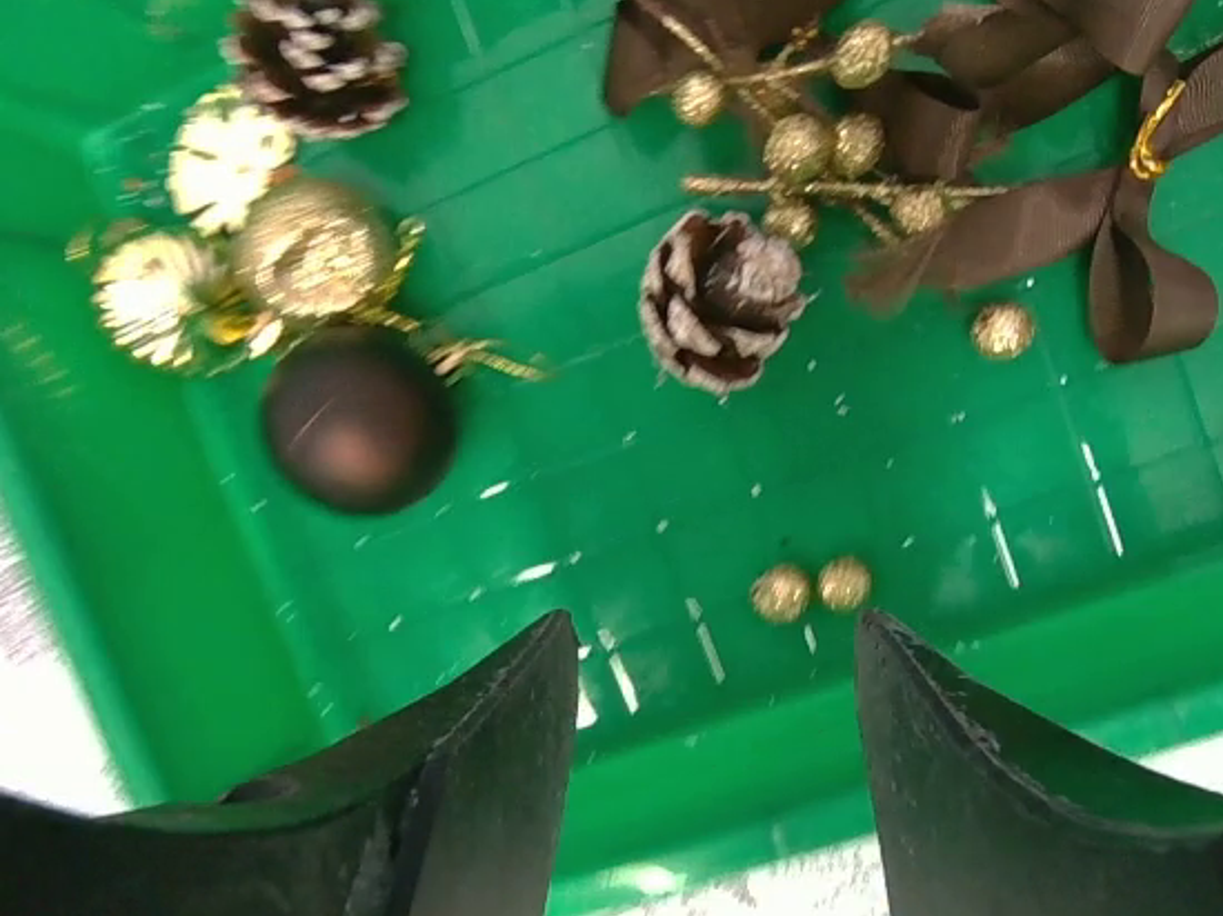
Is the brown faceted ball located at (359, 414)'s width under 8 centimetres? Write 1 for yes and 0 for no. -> 1
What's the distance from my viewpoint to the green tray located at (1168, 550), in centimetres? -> about 21.8 centimetres
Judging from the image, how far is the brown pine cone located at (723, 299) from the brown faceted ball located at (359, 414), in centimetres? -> about 8.8 centimetres
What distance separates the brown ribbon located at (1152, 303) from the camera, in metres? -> about 0.192 metres
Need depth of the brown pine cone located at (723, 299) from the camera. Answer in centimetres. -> about 19.3 centimetres
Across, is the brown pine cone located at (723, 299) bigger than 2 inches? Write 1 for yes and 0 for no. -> 0
